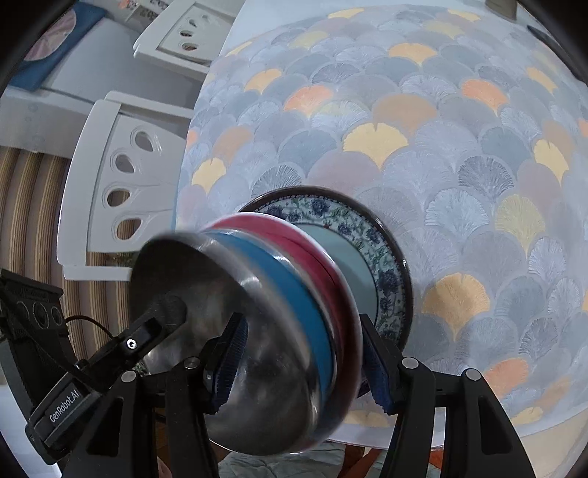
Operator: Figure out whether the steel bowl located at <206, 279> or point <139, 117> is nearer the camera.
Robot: the steel bowl located at <206, 279>
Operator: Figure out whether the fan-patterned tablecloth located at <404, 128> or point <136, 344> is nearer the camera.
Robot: point <136, 344>
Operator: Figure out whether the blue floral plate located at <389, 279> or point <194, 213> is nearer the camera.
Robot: the blue floral plate located at <389, 279>
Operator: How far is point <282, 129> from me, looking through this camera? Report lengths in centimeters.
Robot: 20.5 cm
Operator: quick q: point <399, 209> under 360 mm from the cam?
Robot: yes
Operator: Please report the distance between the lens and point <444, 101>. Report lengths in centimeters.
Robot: 13.6 cm
